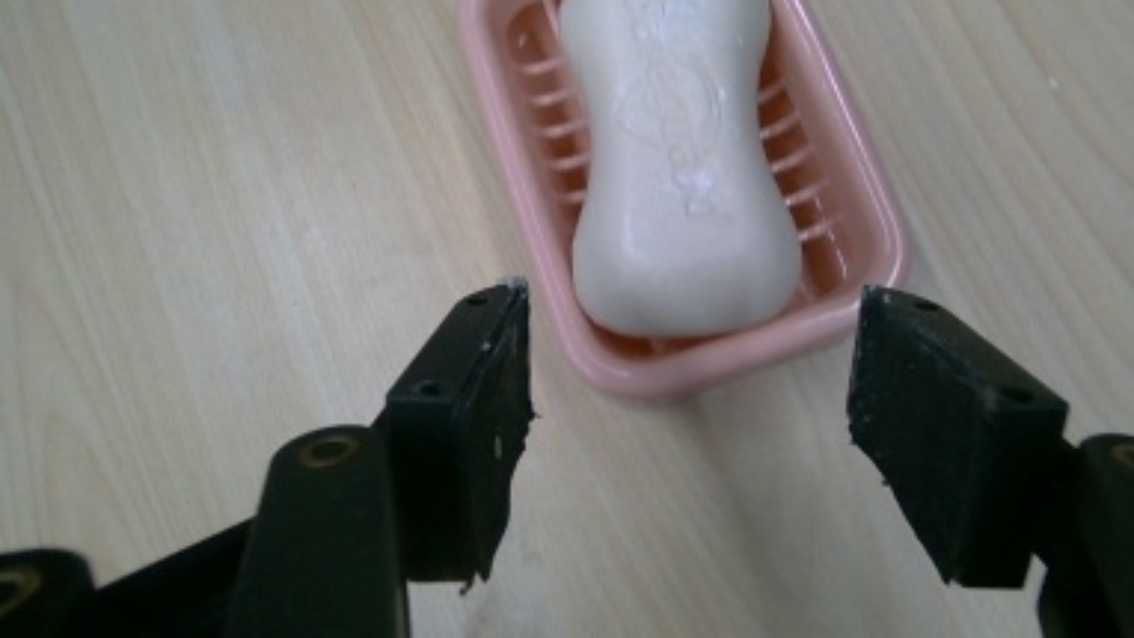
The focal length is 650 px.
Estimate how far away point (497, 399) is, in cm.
8.2
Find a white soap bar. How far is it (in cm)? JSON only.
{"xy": [684, 244], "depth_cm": 13.3}
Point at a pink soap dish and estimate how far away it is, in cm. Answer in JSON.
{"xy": [823, 161], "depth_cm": 16.2}
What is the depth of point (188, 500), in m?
0.176
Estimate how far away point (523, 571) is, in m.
0.169
